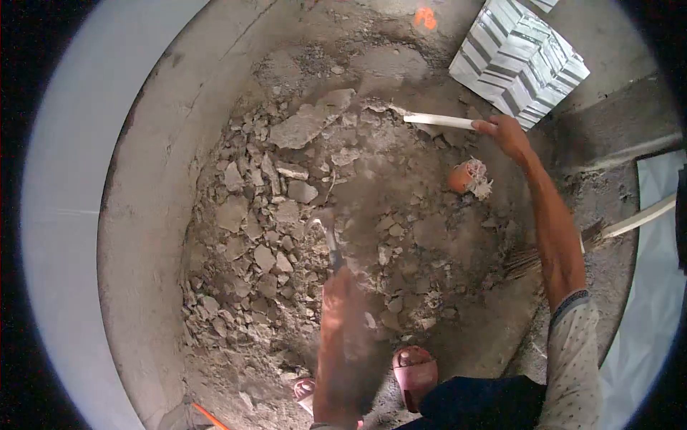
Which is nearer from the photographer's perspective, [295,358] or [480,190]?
[480,190]

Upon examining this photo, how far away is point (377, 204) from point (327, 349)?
1.012 ft

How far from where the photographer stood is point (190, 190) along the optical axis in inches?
15.61

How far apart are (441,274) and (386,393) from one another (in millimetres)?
373

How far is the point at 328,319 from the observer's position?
14.09 inches

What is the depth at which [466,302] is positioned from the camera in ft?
1.548

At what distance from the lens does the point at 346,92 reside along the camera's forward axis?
465mm

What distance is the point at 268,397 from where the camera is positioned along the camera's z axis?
18.08 inches

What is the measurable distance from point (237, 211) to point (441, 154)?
1.635 ft

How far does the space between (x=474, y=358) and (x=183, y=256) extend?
852mm

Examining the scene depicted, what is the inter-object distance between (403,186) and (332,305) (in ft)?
0.938

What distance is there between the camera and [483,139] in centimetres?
46.2

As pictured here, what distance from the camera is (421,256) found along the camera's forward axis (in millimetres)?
471

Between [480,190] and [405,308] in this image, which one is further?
[405,308]

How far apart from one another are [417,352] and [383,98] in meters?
0.620

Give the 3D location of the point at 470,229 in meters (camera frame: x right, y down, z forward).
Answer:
(0.267, 0.028, 0.474)

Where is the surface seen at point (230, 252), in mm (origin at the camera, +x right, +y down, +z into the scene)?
(-306, 82, 464)

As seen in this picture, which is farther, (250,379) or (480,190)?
(250,379)

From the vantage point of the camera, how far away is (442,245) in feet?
1.555

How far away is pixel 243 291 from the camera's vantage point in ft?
1.497

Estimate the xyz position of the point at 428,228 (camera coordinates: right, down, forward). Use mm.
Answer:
(156, 24, 472)
